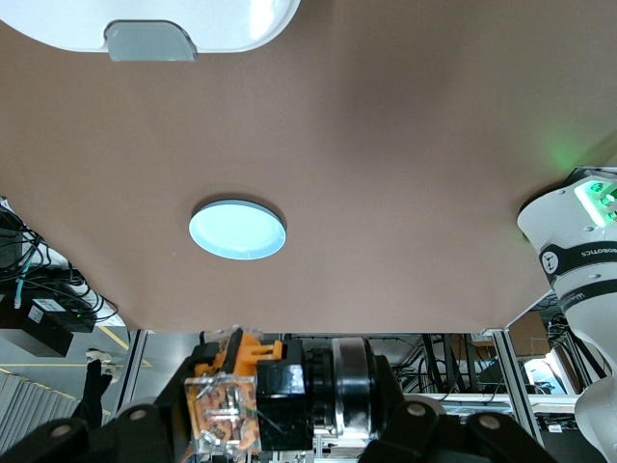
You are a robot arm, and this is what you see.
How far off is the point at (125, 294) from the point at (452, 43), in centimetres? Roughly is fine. 94 centimeters.
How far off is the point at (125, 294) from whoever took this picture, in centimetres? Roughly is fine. 99 centimeters.
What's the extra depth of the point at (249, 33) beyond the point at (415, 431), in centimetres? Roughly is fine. 18 centimeters.
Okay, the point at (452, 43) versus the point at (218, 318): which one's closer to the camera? The point at (452, 43).
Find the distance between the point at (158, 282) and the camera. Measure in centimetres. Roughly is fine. 93 centimeters.
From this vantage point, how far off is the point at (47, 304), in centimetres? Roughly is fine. 96 centimeters.
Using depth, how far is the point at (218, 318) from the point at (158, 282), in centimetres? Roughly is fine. 25 centimeters.
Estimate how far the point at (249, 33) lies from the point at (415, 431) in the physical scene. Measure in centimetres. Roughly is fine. 28 centimeters.
